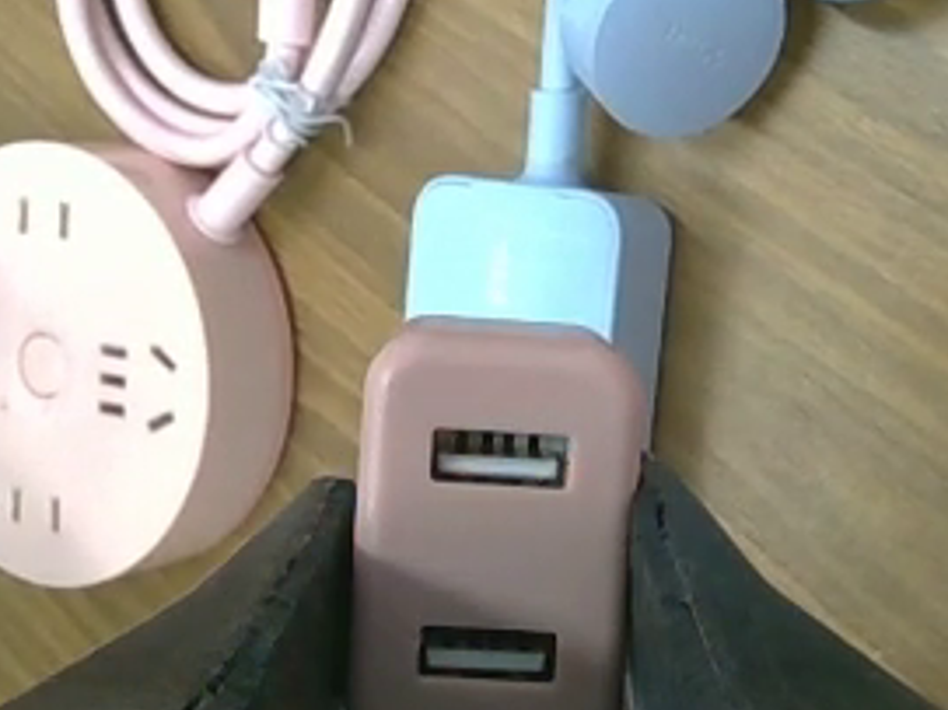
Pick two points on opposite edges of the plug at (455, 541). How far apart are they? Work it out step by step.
Physical size: about 2.5 cm
Opposite edges: (357, 534), (625, 555)
Size in the image = sqrt((625 - 357)^2 + (555 - 534)^2) = 269 px
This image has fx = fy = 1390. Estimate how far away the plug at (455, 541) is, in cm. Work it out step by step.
Depth = focal length * physical size / size in the image = 1390 * 2.5 / 269 = 12.9 cm
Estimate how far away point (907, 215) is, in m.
0.241
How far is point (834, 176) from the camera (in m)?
0.247
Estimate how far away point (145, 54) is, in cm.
31.3
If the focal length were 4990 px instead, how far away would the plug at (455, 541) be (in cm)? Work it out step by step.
Depth = focal length * physical size / size in the image = 4990 * 2.5 / 269 = 46.4 cm
